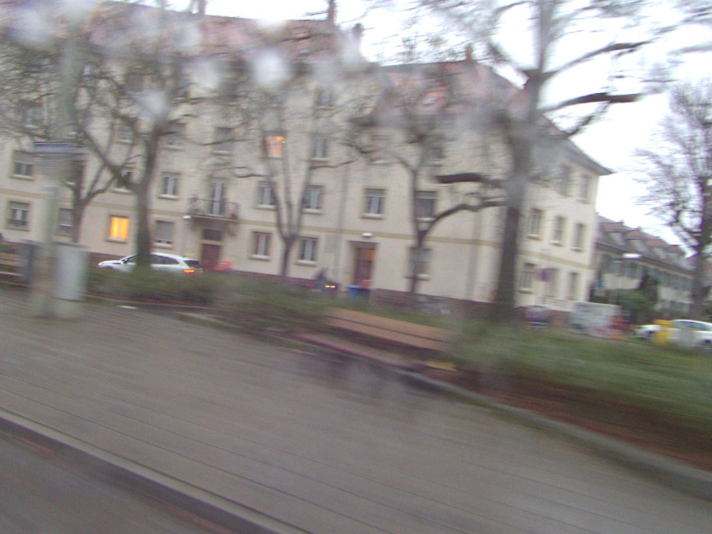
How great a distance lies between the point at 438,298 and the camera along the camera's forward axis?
28865 mm

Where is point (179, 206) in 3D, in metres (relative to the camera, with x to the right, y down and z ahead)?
(-11.12, -3.69, 32.49)

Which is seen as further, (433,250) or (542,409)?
(433,250)

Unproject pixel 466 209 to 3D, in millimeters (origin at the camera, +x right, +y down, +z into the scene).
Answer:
(4959, -2508, 24632)

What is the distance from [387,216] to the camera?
3029cm

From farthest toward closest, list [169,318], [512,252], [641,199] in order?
1. [641,199]
2. [512,252]
3. [169,318]

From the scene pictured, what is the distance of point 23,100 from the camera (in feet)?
20.5

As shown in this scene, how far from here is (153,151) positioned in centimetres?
1730

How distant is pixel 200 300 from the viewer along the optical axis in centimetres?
1339

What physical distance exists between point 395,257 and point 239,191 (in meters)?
10.5

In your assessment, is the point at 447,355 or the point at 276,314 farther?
the point at 276,314

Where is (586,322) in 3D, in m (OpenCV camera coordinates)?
(12.02, 2.83, 28.92)

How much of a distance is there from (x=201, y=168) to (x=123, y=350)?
90.0ft

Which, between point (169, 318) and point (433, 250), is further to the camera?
point (433, 250)

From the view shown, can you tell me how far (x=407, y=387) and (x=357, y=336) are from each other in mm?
1376

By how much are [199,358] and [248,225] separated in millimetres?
25803

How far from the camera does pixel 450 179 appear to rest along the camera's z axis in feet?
40.5

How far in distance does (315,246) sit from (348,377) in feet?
82.7

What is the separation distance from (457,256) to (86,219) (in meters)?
22.6

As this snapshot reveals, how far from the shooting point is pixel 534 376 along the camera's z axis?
20.6 feet

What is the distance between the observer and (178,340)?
831 centimetres

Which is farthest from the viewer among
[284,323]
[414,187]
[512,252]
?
[414,187]

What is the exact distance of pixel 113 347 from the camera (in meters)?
7.23
